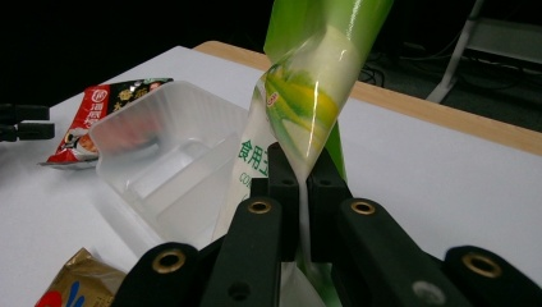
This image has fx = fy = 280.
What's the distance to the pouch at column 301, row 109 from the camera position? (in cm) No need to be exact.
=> 9 centimeters
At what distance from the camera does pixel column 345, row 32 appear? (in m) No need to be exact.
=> 0.08 meters
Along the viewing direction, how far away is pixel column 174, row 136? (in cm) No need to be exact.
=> 39 centimeters
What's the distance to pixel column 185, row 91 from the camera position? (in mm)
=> 350 millimeters
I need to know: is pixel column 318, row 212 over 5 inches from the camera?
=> nope
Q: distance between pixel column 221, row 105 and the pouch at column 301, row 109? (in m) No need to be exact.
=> 0.24 meters
